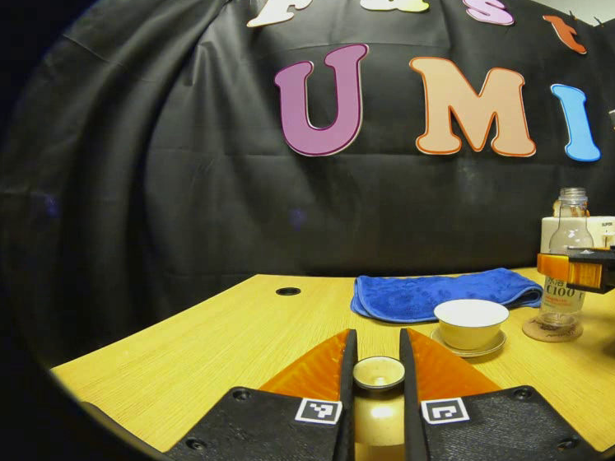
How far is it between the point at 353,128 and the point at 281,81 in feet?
0.982

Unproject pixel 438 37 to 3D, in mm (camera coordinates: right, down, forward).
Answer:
(331, -651, 500)

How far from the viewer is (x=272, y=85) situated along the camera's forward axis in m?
0.638

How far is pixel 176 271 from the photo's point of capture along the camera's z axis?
2.219ft

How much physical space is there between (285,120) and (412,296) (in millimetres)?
558

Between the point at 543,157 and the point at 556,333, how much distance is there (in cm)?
56.4

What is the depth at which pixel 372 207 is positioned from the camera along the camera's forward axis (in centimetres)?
60.4

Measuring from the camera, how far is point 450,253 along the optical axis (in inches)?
22.41

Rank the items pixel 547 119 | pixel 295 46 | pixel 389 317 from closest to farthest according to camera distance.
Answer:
1. pixel 389 317
2. pixel 547 119
3. pixel 295 46

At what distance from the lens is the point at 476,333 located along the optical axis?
20.3 centimetres

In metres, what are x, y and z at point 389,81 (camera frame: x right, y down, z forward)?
(0.185, -0.436, 0.553)

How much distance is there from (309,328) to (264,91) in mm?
673

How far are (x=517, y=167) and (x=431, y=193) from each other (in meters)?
0.254

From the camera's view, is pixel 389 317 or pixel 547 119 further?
pixel 547 119

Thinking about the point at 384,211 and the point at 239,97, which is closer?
the point at 384,211

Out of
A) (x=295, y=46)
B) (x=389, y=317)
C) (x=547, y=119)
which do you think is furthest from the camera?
(x=295, y=46)

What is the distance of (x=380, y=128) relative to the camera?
57.2 cm

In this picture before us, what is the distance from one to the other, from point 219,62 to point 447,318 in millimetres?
940

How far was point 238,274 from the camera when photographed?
2.311 feet

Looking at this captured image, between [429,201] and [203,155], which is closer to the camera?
[429,201]

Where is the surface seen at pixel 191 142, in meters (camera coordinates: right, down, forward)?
(-0.348, -0.271, 0.666)

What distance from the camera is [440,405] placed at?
6.1 centimetres

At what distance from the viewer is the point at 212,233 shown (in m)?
0.697
